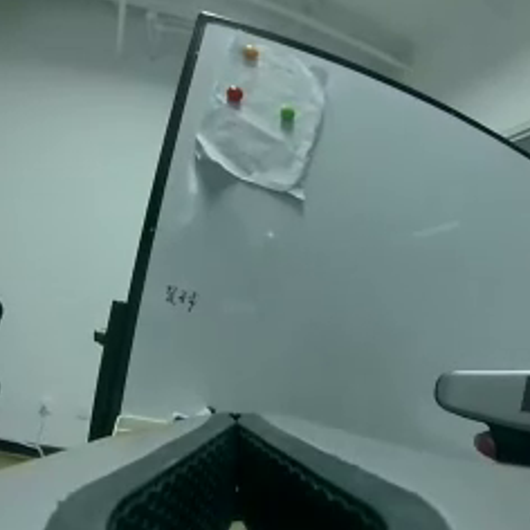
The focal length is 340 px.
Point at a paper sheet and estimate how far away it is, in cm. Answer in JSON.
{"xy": [245, 135], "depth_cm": 57.0}
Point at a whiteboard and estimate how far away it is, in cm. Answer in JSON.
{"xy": [418, 259], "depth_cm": 63.0}
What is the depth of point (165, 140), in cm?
53.5
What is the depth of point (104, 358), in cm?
45.6
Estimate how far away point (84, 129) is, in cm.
214.3
